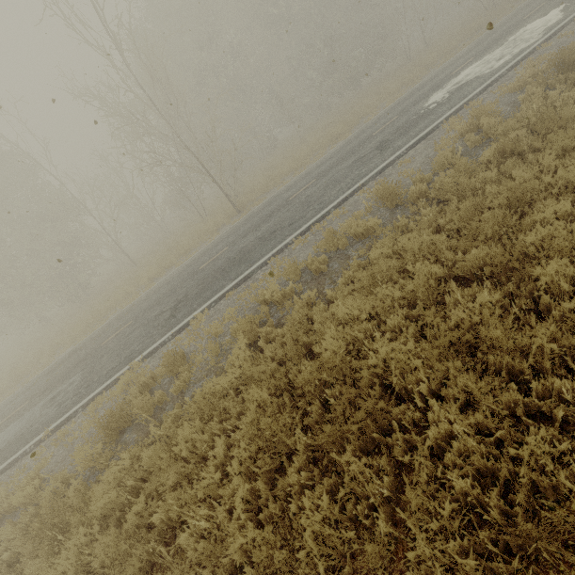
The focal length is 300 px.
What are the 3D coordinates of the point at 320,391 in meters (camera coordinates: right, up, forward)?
(0.50, -1.59, 4.63)

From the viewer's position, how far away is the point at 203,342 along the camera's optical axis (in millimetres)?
8107

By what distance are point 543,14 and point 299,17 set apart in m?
20.6

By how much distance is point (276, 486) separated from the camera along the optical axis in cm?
414

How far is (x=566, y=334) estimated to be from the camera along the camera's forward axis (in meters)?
3.26

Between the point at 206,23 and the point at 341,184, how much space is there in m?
26.8

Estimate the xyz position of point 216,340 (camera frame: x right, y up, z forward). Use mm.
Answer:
(-1826, -1357, 7778)

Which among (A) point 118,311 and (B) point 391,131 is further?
(A) point 118,311

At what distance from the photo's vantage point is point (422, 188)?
23.9 feet

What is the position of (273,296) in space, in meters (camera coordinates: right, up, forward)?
(-0.36, -0.23, 7.61)

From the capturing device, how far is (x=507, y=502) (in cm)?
280

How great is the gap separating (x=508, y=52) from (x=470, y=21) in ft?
62.7

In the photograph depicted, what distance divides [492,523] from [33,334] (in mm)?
32840

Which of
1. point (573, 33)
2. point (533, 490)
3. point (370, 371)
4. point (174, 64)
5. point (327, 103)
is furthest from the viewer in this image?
point (327, 103)

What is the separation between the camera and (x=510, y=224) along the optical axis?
5.09 metres

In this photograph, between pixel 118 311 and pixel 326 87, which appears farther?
pixel 326 87

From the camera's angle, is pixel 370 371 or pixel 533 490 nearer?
pixel 533 490

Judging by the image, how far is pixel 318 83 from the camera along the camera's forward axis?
94.3 ft

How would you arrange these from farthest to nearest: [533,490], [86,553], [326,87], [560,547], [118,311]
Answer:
[326,87] > [118,311] > [86,553] > [533,490] > [560,547]

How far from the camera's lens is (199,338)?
27.4 ft

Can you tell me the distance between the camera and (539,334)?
10.3ft

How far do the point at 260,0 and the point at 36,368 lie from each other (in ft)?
99.8
